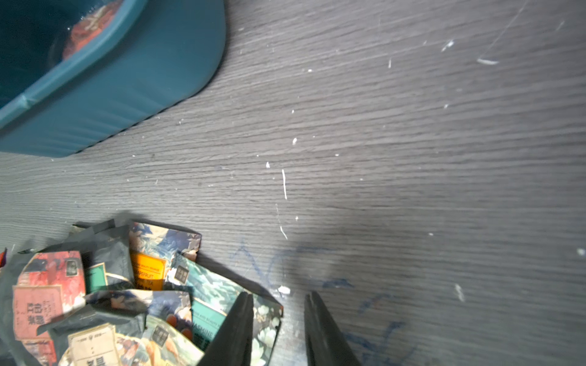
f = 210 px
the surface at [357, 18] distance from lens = 0.118 m.
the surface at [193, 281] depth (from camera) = 0.129 m.
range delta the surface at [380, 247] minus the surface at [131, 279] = -0.037 m.
